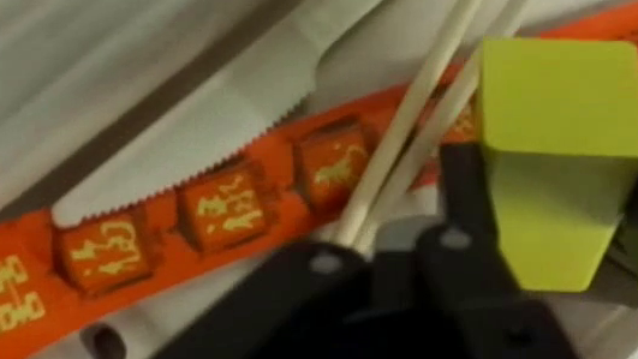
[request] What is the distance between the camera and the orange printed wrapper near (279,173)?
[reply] 0.201 m.
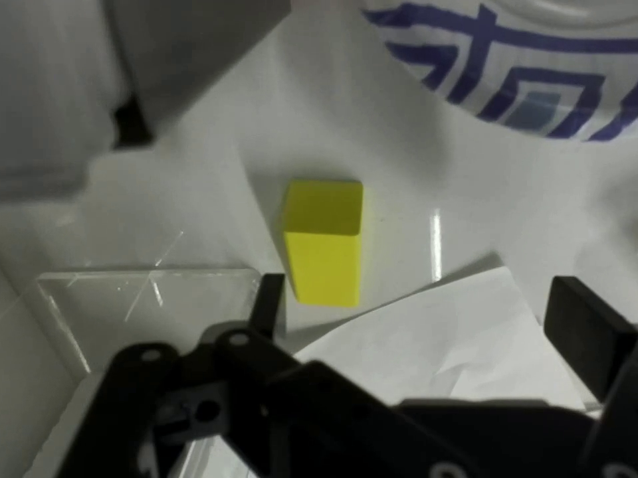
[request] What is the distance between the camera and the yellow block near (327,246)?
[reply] 0.190 m.
